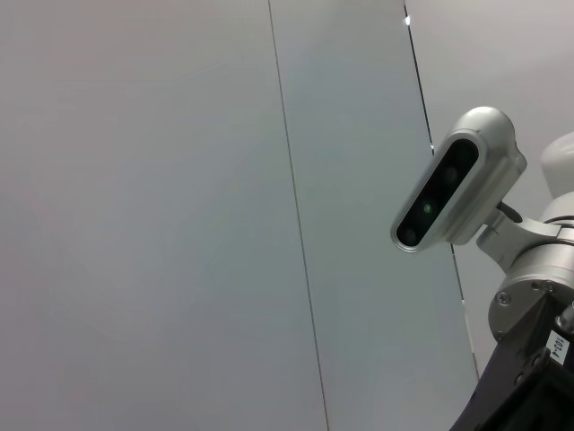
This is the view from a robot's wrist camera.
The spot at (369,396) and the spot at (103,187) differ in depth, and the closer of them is the spot at (103,187).
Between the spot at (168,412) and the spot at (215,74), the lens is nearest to the spot at (168,412).
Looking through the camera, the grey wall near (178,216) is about 53.4 centimeters away.
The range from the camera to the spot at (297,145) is 68.5 centimeters.
